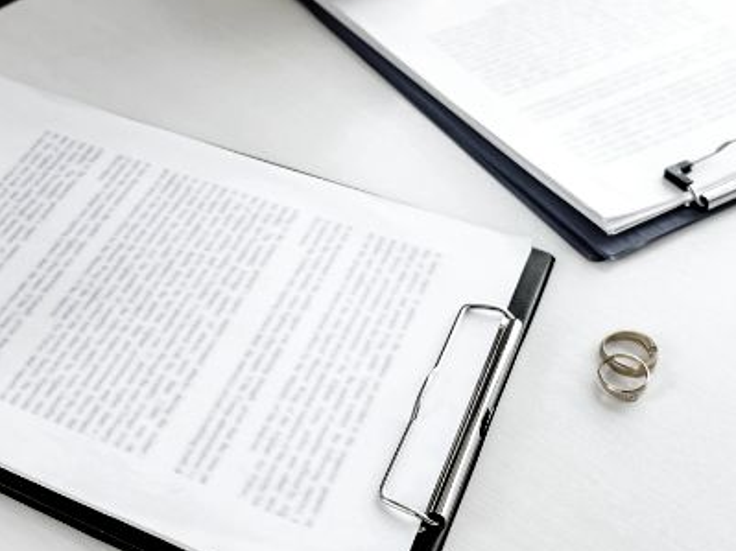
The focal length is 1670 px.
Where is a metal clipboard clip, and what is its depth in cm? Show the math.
Pixel: (467, 424)
Endpoints: (414, 516), (506, 312)
Size in pixels = sqrt((506 - 414)**2 + (516 - 312)**2) = 224 px
Physical size ~ 9.2 cm
Distance = focal length * physical size / size in pixels = 1670 * 9.2 / 224 = 68.6 cm
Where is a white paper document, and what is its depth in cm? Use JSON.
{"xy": [166, 330], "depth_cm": 72.7}
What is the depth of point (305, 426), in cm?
68.7
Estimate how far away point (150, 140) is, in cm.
83.3
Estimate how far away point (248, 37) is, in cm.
91.5
